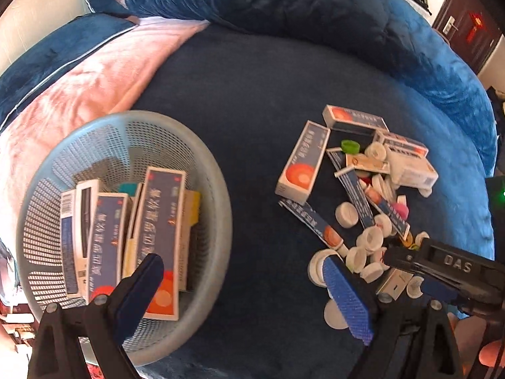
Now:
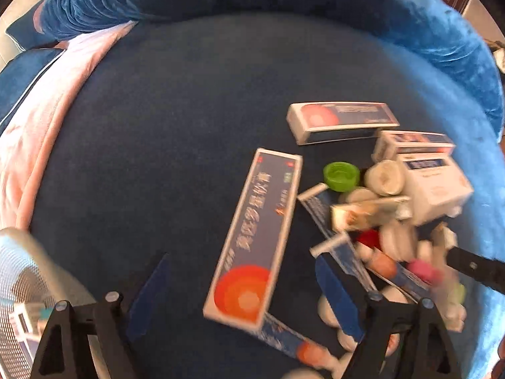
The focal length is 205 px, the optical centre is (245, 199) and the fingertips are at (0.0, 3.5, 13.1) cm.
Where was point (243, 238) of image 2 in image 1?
[301, 153]
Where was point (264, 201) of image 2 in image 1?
[311, 142]
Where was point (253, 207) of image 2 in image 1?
[306, 142]
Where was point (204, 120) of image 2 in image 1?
[273, 102]
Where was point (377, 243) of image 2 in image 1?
[370, 183]
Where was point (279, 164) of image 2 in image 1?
[319, 129]
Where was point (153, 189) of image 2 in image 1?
[240, 130]
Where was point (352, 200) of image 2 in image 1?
[356, 155]
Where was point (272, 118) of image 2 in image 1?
[314, 111]
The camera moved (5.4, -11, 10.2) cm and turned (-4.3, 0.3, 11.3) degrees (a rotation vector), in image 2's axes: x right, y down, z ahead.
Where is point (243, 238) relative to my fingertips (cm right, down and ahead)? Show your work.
Match in image 1: (301, 153)
Lens distortion: small
With the camera's turn undone = (301, 153) rotated by (4.3, -0.3, -11.3) degrees = (289, 126)
Disparity in y = 126 - 238 = -112 px
Pixels from centre = 126 - 199 = -73 px
Depth = (focal length * move down - pixels from centre * move ahead) / disparity = (205 * (-11) - (-73) * 10.2) / (-112) = (-2255 - (-744.6)) / (-112) = -1510.4 / (-112) = 13.5 cm
Right of the camera = (x - centre x) * depth / focal length = (243 - 245) * 13.5 / 205 = -0.1 cm
Down from the camera = (y - centre y) * depth / focal length = (238 - 199) * 13.5 / 205 = 2.6 cm
From the fingertips = (right, down, depth) - fingertips = (-0.1, 2.6, 13.5) - (0.0, 3.5, 13.1) = (-0.1, -0.9, 0.4) cm
Is that point where the fingertips would close? maybe
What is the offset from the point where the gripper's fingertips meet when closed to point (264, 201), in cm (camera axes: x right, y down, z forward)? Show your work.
Match in image 1: (311, 142)
Lens distortion: too large to triangulate
Estimated depth ≈ 14.0 cm
Right of the camera = (x - centre x) * depth / focal length = (264 - 245) * 14.0 / 205 = 1.3 cm
Down from the camera = (y - centre y) * depth / focal length = (201 - 199) * 14.0 / 205 = 0.1 cm
From the fingertips = (right, down, depth) - fingertips = (1.3, 0.1, 14.0) - (0.0, 3.5, 13.1) = (1.3, -3.4, 0.9) cm
Is that point where the fingertips would close? no
